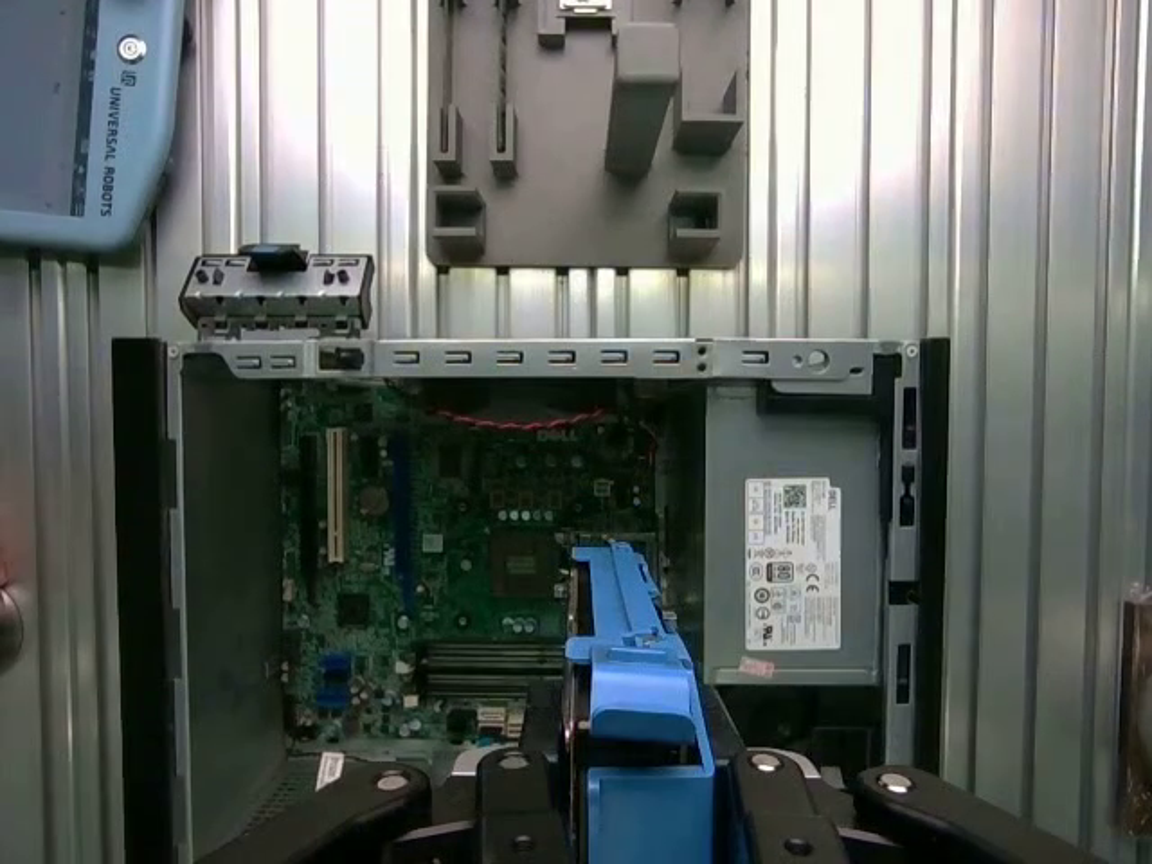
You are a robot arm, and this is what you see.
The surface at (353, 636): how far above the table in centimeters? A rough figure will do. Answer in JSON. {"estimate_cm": 2}
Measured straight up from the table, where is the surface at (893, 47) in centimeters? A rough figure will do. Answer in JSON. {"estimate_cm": 0}
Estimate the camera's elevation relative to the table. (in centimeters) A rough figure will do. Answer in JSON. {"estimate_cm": 48}
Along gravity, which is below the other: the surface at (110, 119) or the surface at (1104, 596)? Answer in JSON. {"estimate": "surface at (1104, 596)"}
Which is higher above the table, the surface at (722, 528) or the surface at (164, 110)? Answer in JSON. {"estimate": "surface at (722, 528)"}
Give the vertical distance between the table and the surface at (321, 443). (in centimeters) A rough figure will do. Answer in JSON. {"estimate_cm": 2}
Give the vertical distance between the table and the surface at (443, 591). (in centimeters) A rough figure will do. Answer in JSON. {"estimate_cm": 2}
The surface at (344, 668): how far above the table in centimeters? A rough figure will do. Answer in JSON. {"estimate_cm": 2}
